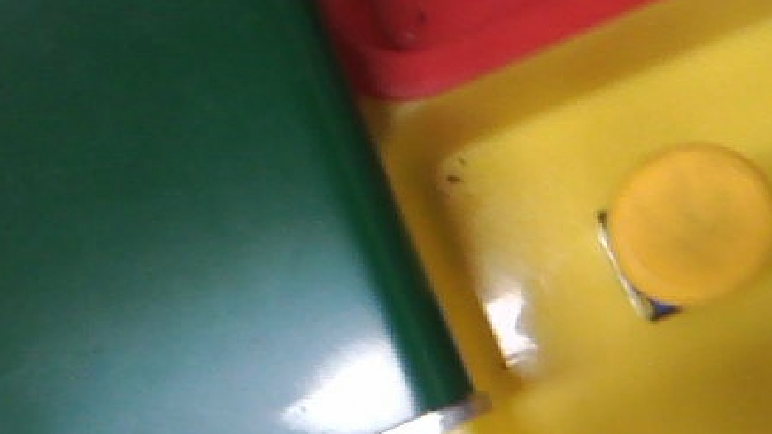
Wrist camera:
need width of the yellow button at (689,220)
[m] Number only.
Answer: 0.04
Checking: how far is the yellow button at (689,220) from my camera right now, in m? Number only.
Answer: 0.20
